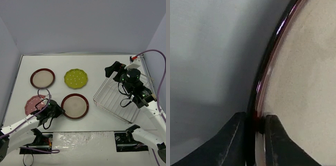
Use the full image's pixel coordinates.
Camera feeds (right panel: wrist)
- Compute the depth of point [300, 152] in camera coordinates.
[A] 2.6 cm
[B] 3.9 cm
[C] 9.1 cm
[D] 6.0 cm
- [C]
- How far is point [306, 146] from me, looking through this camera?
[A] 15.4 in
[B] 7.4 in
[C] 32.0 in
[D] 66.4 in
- [B]
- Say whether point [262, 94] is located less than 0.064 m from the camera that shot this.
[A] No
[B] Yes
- [A]
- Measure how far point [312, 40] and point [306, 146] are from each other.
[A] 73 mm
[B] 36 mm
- [A]
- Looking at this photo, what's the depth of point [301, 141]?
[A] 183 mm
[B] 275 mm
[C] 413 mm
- [A]
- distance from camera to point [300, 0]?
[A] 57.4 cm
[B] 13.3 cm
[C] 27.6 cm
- [B]
